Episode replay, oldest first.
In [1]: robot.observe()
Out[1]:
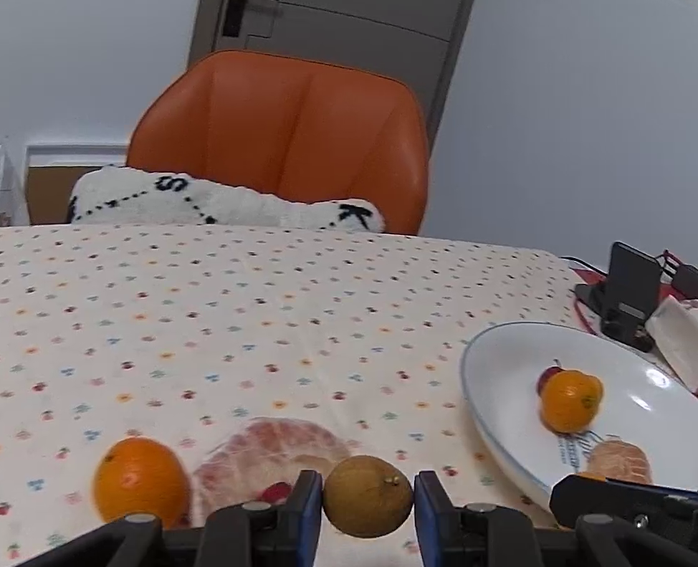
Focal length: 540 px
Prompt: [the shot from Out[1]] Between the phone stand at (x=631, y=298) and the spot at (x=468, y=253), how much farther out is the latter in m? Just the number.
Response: 0.10

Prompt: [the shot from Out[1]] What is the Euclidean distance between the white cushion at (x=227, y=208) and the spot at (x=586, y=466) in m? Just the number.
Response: 0.61

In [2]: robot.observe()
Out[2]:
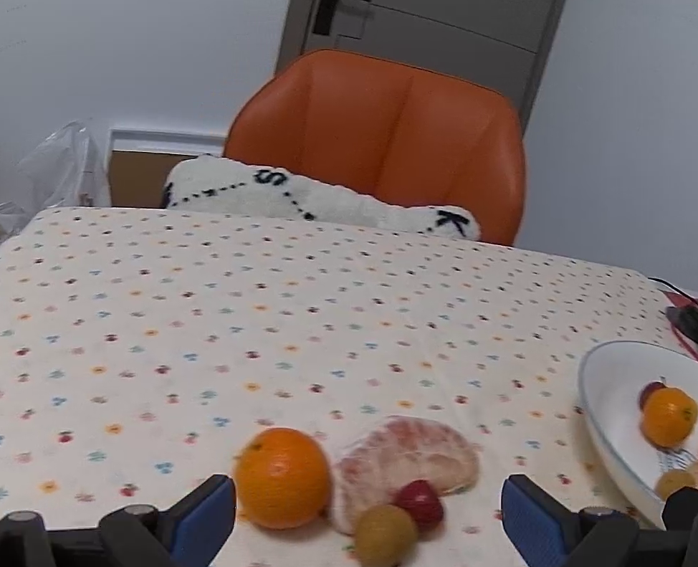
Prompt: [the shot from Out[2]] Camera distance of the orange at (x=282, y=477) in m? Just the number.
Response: 0.20

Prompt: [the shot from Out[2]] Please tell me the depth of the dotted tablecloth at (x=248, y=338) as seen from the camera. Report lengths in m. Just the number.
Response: 0.33

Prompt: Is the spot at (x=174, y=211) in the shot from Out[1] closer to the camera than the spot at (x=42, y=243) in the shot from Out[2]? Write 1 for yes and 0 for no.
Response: 0

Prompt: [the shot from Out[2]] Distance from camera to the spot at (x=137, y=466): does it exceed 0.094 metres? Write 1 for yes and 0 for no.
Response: 1

